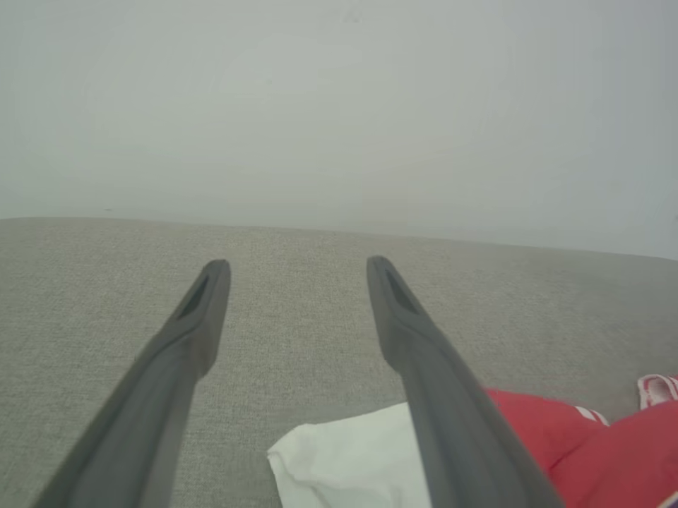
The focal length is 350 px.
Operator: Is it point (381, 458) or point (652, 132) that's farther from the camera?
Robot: point (652, 132)
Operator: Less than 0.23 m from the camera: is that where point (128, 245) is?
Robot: no
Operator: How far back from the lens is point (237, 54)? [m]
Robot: 0.465
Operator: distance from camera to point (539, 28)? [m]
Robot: 0.502
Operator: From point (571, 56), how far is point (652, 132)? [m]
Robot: 0.234
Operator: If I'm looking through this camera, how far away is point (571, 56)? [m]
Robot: 0.529
